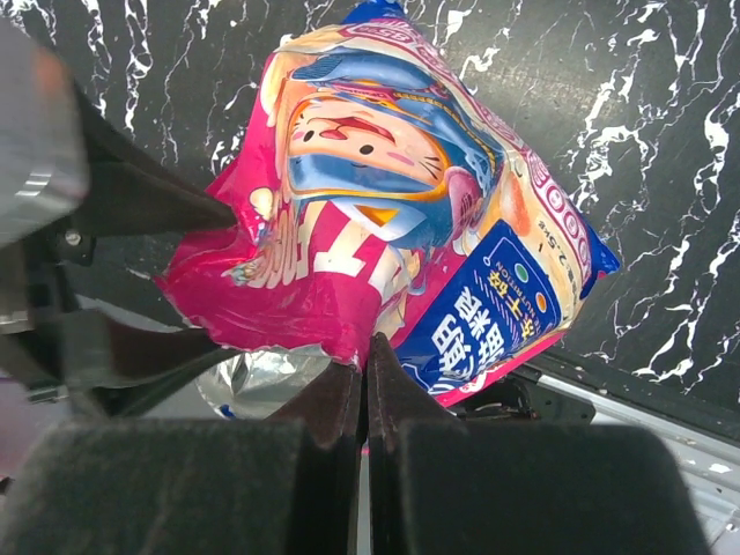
The range from the camera to the spot at 606,459 is 3.2 cm.
The vector from the spot at 606,459 to the spot at 544,118 has a length of 43.2 cm.
The spot at 431,340 is at a depth of 17.8 cm.
The distance separating the spot at 250,434 and the spot at 115,172 is roughly 19.3 cm.
Looking through the camera, the spot at 250,434 is about 3.3 cm away.
The depth at the spot at 369,287 is 14.1 cm.
The spot at 544,118 is at a depth of 40.8 cm.
